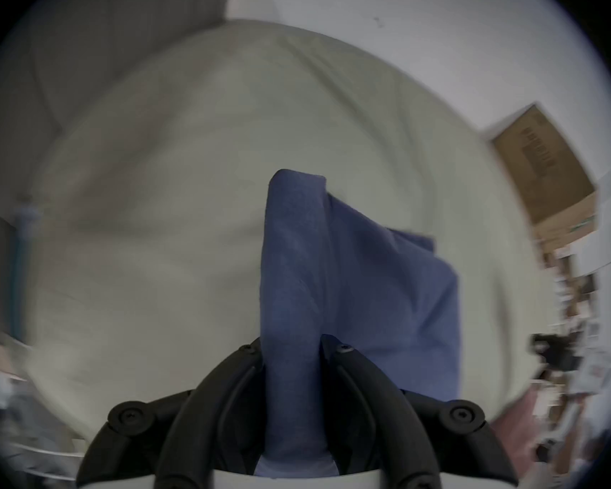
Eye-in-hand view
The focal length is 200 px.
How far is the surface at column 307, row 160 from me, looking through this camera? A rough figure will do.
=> 20 cm
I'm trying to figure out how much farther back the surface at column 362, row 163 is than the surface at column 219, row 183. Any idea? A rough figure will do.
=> 6 cm
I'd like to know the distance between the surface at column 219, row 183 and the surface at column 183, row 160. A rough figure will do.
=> 5 cm
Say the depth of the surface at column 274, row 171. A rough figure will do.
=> 18 cm
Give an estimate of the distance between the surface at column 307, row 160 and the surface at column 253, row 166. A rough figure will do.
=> 6 cm
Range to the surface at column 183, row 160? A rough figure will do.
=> 16 cm
